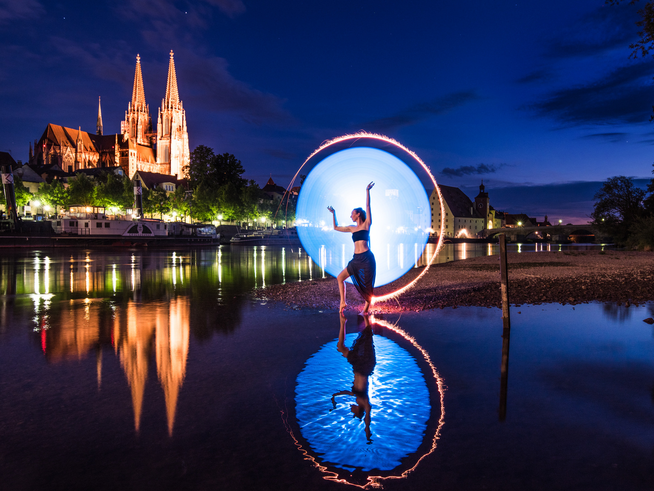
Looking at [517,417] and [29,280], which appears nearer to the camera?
[517,417]

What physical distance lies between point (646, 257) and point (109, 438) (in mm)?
33379

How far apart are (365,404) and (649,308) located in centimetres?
954

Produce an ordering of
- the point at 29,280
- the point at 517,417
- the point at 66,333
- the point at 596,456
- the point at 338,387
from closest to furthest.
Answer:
the point at 596,456
the point at 517,417
the point at 338,387
the point at 66,333
the point at 29,280

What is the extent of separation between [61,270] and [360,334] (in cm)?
2049

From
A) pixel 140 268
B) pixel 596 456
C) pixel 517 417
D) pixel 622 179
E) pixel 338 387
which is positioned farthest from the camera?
pixel 622 179

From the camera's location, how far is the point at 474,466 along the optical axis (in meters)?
3.47

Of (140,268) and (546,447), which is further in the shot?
(140,268)

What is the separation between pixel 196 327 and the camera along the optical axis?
902cm

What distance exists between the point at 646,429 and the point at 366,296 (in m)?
6.18

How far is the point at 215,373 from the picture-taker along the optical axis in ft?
19.4

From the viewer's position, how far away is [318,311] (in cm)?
1086

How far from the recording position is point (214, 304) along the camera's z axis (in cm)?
1204

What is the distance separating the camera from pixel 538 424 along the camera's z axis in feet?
13.9

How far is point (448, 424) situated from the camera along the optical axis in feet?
13.9

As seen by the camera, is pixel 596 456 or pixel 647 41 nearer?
pixel 596 456

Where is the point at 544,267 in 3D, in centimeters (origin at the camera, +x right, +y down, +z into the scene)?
(1104, 109, 2285)

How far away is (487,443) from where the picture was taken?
3835 mm

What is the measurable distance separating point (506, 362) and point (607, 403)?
164 centimetres

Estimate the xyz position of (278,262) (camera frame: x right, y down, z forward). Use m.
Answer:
(-3.45, 1.22, 32.50)

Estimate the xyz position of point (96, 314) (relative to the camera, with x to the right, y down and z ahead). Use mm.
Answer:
(-5251, 1569, 10451)

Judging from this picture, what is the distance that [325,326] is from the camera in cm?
904

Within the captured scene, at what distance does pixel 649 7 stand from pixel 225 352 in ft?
56.1
